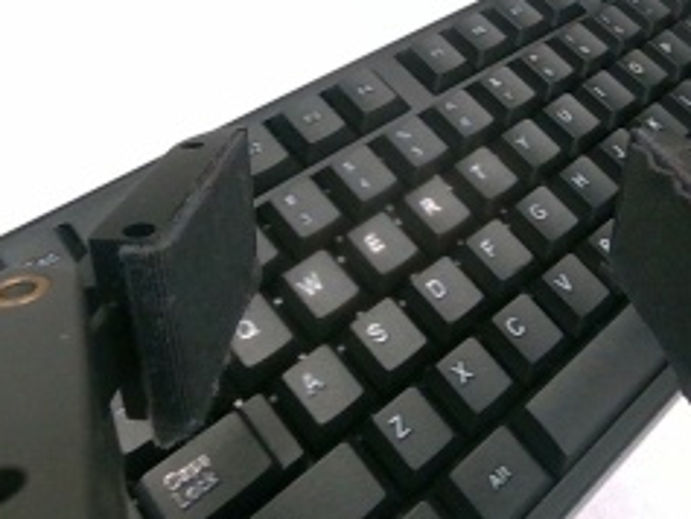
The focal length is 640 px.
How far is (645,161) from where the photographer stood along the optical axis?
0.100m

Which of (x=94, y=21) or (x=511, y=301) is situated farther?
(x=94, y=21)

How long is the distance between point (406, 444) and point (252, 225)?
0.057 m

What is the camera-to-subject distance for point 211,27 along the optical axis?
21.4cm

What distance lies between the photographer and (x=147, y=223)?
0.082 m

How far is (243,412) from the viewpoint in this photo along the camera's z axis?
13.5 cm

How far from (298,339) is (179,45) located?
4.59 inches

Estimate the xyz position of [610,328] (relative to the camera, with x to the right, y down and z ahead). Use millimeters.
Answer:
(66, 17, 153)

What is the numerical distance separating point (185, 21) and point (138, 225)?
15.4 cm

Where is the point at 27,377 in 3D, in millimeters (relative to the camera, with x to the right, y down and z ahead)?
(-31, 12, 65)

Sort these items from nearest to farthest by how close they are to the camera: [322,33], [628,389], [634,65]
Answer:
[628,389], [634,65], [322,33]

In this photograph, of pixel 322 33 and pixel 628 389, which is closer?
pixel 628 389

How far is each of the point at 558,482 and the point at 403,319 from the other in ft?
0.163

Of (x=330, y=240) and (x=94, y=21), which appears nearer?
(x=330, y=240)

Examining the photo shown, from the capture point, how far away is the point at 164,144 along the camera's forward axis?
18.8 centimetres

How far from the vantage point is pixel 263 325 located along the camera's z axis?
0.469ft

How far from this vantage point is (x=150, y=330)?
8.1 centimetres

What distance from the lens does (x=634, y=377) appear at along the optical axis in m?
0.148

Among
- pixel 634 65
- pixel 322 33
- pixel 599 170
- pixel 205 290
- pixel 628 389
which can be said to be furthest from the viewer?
pixel 322 33

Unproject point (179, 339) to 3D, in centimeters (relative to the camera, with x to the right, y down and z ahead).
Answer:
(-2.1, 1.0, 8.3)

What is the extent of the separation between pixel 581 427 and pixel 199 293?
0.095 m

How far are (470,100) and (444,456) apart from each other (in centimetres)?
10.0

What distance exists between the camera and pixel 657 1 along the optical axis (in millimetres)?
214
